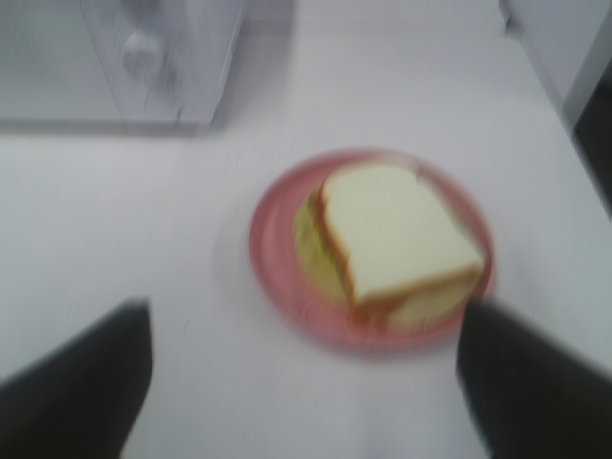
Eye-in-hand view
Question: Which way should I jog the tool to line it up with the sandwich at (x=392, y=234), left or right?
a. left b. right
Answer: b.

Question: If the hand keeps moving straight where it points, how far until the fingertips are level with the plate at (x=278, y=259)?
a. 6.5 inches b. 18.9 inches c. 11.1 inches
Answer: c.

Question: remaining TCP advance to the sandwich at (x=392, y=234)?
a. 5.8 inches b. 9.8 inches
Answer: b.

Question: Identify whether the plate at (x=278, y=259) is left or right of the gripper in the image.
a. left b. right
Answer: a.

